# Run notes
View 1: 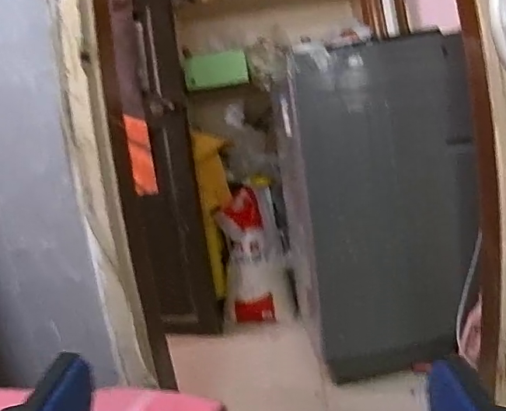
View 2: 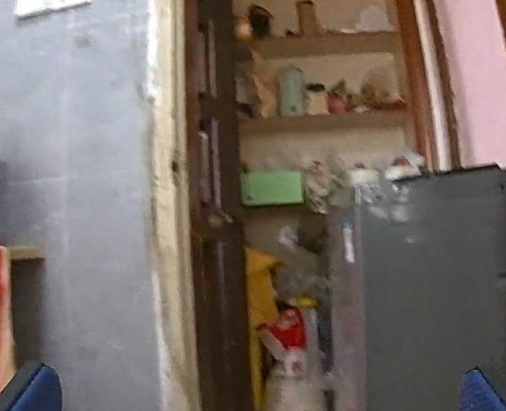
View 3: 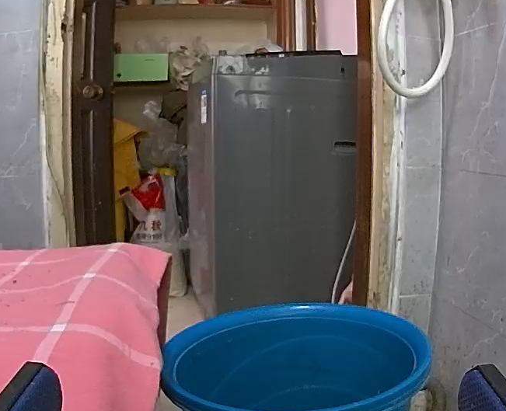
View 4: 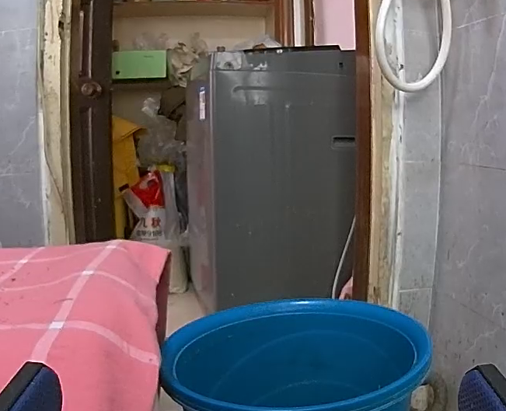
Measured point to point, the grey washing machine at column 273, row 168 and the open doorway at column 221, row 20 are 46.4 inches apart.
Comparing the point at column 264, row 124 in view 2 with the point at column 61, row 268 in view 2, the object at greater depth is the point at column 264, row 124 in view 2.
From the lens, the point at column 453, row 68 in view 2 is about 68.1 inches away.
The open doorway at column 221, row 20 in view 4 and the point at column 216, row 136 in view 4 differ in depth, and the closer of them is the point at column 216, row 136 in view 4.
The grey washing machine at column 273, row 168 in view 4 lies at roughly 53.7 inches from the camera.
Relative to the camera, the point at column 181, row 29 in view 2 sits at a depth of 33.1 inches.
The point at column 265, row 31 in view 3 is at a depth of 89.3 inches.
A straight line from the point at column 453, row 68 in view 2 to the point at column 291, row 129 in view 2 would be 30.0 inches long.
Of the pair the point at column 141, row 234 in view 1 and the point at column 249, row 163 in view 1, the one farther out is the point at column 249, row 163 in view 1.
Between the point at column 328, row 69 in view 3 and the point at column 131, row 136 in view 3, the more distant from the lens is the point at column 131, row 136 in view 3.
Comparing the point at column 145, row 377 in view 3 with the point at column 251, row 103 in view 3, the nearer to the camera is the point at column 145, row 377 in view 3.
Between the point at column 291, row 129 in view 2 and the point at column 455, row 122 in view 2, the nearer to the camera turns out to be the point at column 455, row 122 in view 2.
